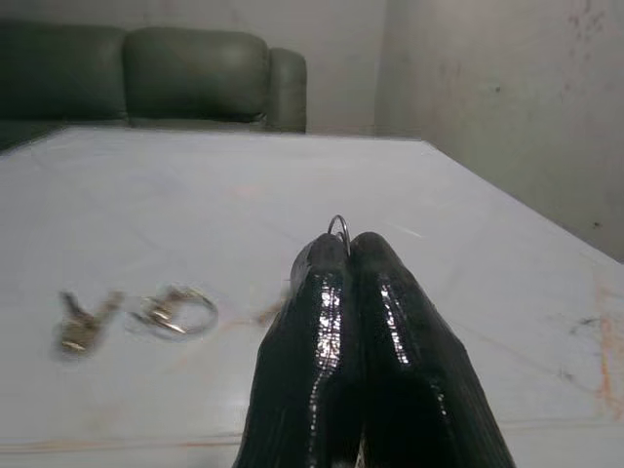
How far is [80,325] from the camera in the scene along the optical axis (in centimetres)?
25.5

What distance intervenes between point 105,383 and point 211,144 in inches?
27.82

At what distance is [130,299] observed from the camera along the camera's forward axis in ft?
0.935

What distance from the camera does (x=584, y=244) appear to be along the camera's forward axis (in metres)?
0.432

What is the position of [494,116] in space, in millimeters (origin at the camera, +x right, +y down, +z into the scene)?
(439, -269, 949)

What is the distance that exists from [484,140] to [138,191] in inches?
32.69

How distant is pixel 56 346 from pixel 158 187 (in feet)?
0.999

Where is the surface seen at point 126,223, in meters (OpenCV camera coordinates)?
(-0.189, -0.005, 0.407)

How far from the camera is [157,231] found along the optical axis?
394 mm

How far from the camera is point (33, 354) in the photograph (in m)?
0.233

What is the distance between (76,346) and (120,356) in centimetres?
2.8

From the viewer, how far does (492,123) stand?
95.7 cm

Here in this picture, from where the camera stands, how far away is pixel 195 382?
22.3 cm

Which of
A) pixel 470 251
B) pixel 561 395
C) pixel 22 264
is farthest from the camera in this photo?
pixel 470 251

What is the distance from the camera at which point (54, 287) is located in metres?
0.294

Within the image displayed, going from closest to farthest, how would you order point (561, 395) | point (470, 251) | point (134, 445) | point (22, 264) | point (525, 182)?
1. point (134, 445)
2. point (561, 395)
3. point (22, 264)
4. point (470, 251)
5. point (525, 182)

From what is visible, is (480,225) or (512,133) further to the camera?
(512,133)

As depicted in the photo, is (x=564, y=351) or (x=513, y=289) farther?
(x=513, y=289)

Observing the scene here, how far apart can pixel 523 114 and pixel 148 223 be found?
81.3 cm

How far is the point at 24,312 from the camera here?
26.5cm

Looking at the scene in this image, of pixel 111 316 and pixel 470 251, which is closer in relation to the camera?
pixel 111 316

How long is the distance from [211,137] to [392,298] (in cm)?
88.2

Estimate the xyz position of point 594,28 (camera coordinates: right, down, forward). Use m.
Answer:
(0.506, -0.358, 0.712)
